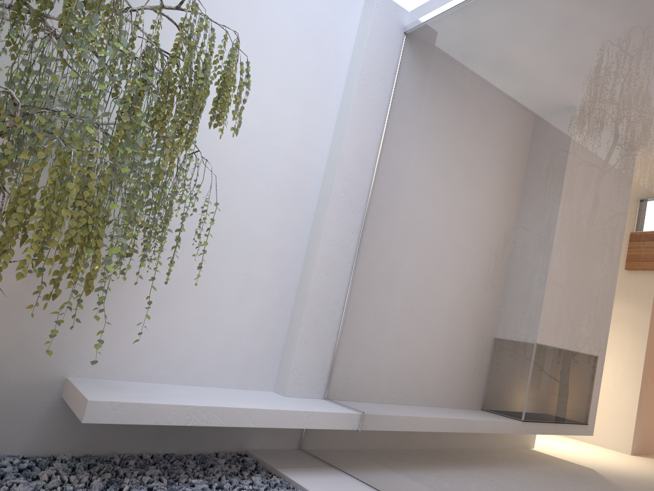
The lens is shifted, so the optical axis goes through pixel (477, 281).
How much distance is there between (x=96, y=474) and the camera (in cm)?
271

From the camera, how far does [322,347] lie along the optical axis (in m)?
3.72

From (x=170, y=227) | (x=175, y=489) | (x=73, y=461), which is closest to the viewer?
(x=175, y=489)

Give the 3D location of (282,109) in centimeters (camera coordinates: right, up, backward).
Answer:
(-136, 117, -366)

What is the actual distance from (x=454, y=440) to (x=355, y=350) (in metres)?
1.16

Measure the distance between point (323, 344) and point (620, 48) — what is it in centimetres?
259

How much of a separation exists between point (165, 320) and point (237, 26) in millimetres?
1904

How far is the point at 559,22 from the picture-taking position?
292 centimetres

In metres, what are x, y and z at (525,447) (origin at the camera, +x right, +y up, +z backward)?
(0.23, -0.75, -2.45)

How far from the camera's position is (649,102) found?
2.39 m

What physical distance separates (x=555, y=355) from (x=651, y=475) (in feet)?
2.15

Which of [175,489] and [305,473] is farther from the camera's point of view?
[305,473]

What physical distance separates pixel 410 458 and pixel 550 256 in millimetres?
1364

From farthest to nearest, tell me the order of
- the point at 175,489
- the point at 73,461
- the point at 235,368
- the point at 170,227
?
the point at 235,368 > the point at 170,227 > the point at 73,461 > the point at 175,489

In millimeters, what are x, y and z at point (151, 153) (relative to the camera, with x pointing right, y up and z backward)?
(-1775, 689, -2892)

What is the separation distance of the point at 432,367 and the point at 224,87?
5.68 feet

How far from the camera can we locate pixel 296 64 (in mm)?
3717

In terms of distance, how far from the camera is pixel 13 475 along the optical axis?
2.48m

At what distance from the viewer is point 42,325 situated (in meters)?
2.82

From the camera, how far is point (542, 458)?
2368 millimetres

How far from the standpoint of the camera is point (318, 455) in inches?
144

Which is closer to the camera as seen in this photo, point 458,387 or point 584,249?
point 584,249

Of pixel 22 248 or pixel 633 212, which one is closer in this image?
pixel 633 212
